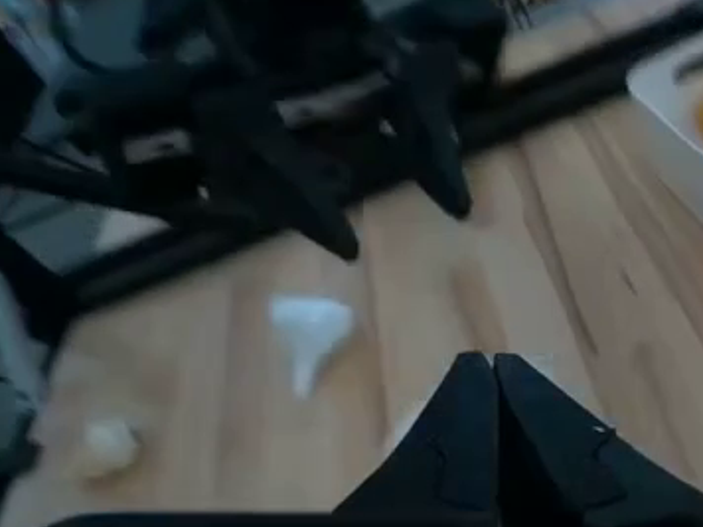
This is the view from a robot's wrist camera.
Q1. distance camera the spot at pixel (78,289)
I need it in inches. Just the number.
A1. 27.5

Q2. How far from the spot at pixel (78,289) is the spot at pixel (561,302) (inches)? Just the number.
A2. 19.7

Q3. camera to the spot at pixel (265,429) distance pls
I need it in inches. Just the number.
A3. 18.9

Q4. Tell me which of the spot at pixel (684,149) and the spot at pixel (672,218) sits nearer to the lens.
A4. spot at pixel (684,149)

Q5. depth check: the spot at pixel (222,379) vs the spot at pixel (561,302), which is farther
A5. spot at pixel (222,379)

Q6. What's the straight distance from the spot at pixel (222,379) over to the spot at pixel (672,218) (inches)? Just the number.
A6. 14.6

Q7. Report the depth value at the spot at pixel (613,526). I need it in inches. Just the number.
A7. 2.1

